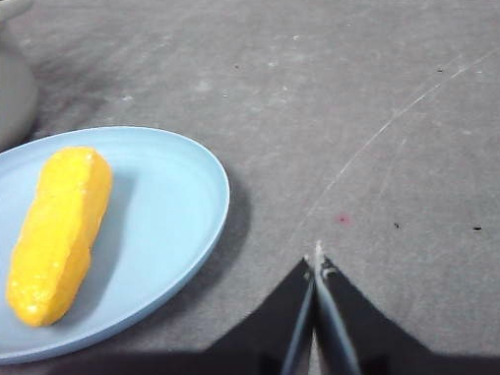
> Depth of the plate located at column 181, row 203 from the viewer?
31.0 cm
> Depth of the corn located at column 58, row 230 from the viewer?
24.5 cm
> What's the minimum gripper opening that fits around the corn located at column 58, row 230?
3.9 cm
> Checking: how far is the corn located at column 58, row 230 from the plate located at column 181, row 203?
8.2 cm
